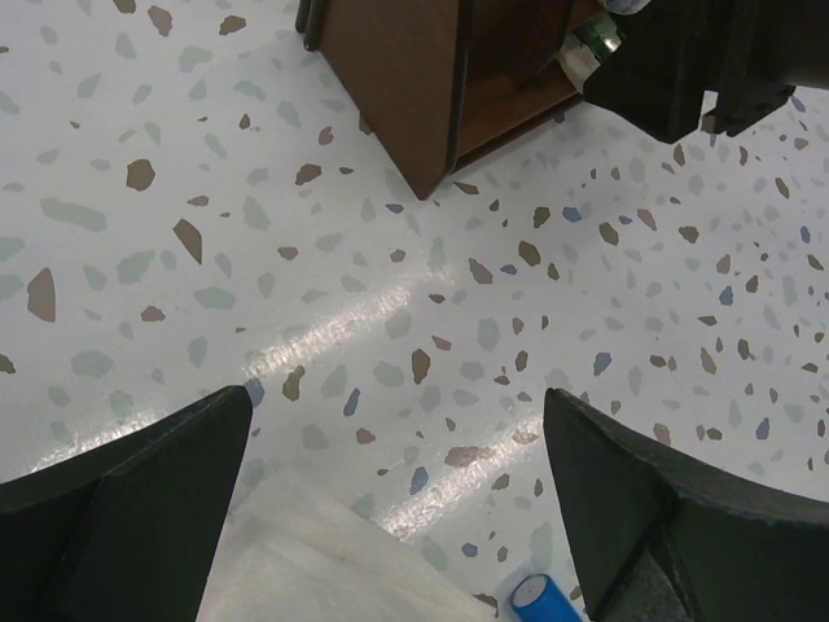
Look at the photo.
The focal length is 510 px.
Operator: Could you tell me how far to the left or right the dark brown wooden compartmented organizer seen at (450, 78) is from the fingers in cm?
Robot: 2.2 right
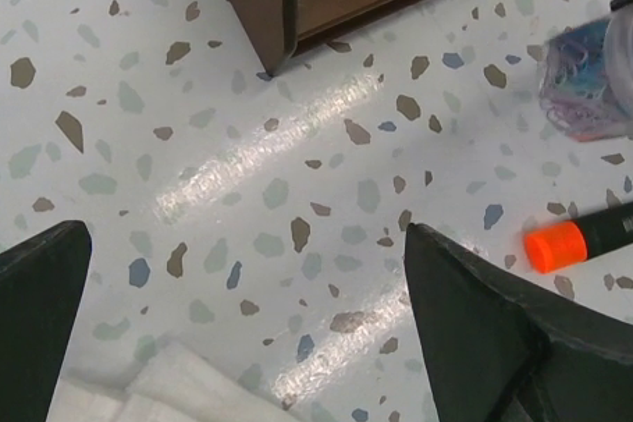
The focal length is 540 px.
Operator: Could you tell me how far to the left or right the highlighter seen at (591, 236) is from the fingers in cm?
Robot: 21.1 right
